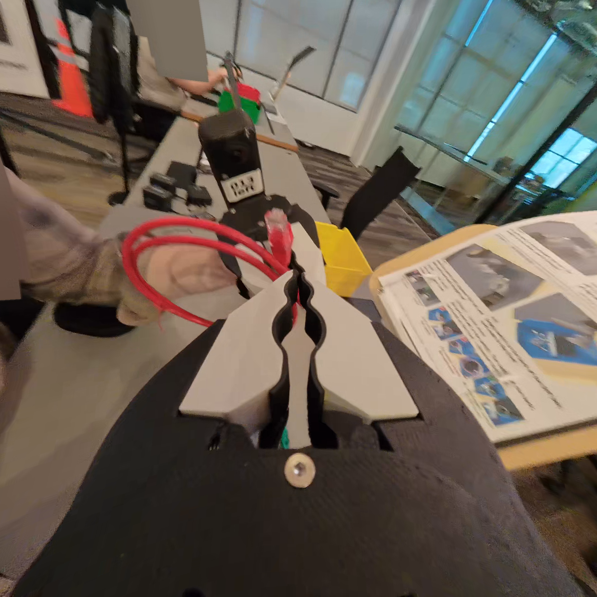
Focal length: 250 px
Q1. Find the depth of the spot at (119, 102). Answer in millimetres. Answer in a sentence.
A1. The spot at (119, 102) appears at a camera distance of 1657 mm.

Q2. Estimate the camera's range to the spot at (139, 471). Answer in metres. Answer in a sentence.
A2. Looking through the camera, the spot at (139, 471) is about 0.052 m away.

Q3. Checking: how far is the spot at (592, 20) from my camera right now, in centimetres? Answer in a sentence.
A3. The range from the camera to the spot at (592, 20) is 332.0 cm.

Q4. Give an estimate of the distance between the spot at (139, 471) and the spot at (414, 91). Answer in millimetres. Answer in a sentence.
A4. The direct distance between the spot at (139, 471) and the spot at (414, 91) works out to 6061 mm.

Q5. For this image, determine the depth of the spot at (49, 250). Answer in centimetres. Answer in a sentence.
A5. In camera coordinates, the spot at (49, 250) has a depth of 32.0 cm.

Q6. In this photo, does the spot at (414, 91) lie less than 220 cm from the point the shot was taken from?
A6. no

